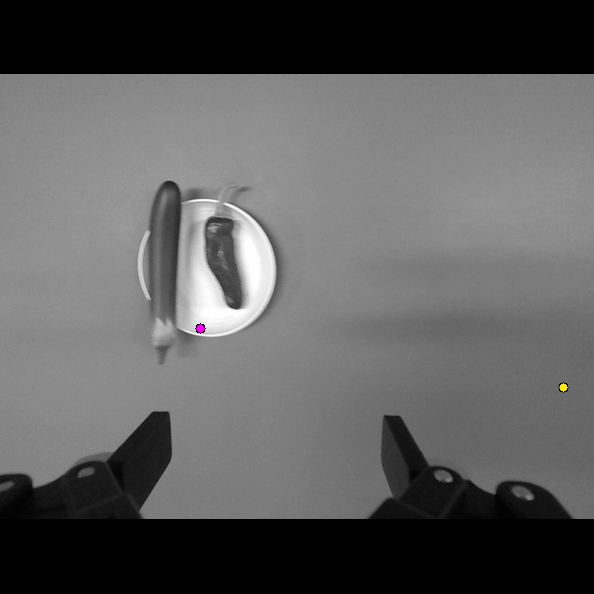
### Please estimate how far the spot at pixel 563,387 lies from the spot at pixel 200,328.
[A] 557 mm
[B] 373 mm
[A] 557 mm

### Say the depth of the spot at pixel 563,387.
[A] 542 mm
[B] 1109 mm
[A] 542 mm

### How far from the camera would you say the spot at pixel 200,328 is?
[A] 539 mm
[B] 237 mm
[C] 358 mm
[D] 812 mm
[A] 539 mm

